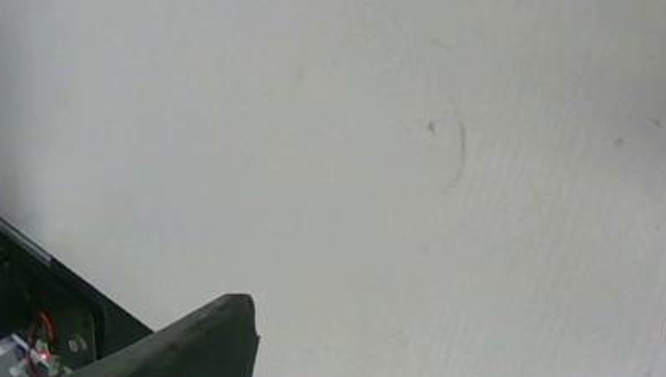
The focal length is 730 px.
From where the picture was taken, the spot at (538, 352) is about 12.5 inches away.
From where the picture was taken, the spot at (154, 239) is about 19.5 inches away.
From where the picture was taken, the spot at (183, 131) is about 17.3 inches away.
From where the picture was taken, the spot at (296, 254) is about 16.0 inches away.
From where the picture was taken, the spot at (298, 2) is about 13.9 inches away.
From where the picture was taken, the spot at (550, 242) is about 11.7 inches away.
